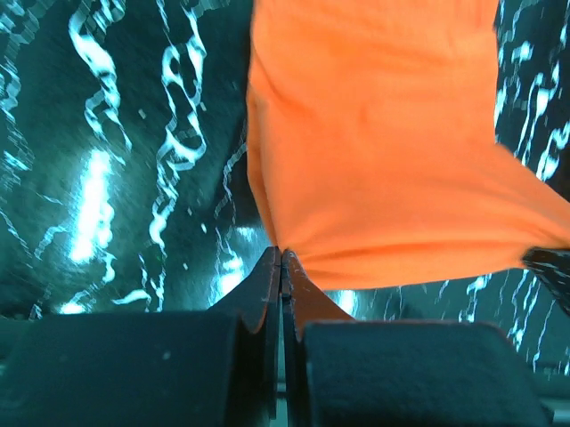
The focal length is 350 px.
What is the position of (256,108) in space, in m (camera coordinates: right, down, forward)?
(-0.020, -0.074, 0.235)

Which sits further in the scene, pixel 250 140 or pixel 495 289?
pixel 495 289

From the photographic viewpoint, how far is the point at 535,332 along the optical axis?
3.4 cm

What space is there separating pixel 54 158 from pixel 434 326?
245mm

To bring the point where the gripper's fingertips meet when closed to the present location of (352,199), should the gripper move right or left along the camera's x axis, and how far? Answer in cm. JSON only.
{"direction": "right", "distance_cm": 4.5}

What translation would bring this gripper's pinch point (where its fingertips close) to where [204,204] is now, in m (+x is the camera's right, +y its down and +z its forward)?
(-0.055, -0.028, 0.093)

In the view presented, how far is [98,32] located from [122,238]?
0.13 metres

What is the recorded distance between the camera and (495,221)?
0.703ft

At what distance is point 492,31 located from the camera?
10.88 inches

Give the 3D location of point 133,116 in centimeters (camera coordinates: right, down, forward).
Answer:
(-9.9, -6.5, 22.3)

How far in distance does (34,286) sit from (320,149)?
206 millimetres

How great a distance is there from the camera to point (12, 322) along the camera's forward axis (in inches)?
1.36

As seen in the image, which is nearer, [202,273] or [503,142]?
[202,273]

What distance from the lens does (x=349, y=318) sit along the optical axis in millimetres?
81

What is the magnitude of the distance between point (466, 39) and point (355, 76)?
0.10 m

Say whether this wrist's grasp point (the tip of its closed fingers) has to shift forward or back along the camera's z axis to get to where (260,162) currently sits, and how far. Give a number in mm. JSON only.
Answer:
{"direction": "forward", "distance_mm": 74}

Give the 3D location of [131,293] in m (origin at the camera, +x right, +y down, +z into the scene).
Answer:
(-0.106, 0.052, 0.236)

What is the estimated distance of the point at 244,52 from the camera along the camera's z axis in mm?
238

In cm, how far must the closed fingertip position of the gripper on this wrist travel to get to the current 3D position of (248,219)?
10.8

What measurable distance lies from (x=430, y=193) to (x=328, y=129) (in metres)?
0.08

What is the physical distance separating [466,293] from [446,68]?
19.7 centimetres

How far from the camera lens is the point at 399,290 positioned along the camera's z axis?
29.6 cm

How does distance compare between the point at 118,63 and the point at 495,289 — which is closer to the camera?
the point at 118,63

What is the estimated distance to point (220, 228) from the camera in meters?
0.25

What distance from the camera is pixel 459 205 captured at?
223mm
